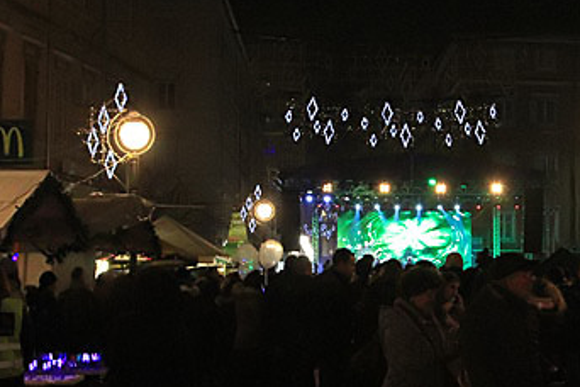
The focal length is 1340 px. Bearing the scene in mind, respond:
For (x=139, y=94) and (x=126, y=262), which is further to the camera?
(x=139, y=94)

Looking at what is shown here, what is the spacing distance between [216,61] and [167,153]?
226 inches

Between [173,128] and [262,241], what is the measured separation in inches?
390

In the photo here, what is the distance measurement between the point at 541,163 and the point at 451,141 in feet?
62.5

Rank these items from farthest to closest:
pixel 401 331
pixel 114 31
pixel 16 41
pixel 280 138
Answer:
pixel 280 138 → pixel 114 31 → pixel 16 41 → pixel 401 331

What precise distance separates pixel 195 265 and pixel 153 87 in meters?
13.2

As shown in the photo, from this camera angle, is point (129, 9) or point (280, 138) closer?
point (129, 9)

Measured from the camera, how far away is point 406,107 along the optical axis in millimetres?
39421

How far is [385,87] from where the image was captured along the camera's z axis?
45.9 m

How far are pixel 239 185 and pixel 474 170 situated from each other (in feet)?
60.1

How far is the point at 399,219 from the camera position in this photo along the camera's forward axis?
3764cm

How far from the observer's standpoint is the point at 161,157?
41807 mm

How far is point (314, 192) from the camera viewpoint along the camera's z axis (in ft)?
128

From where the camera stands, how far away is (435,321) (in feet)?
28.8

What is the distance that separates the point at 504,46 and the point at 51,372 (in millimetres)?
48795

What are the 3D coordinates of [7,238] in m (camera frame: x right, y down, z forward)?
(-3.05, 0.49, 14.59)

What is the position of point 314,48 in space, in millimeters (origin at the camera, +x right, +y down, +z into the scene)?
(903, -5283, 48741)

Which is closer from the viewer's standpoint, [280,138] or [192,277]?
[192,277]

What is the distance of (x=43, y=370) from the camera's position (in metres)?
14.6

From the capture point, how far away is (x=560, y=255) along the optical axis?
17935 mm

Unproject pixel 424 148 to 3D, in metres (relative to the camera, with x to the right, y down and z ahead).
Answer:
(5.40, -1.80, 53.34)

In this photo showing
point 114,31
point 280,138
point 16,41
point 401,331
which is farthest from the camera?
point 280,138

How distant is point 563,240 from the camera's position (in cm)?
5734
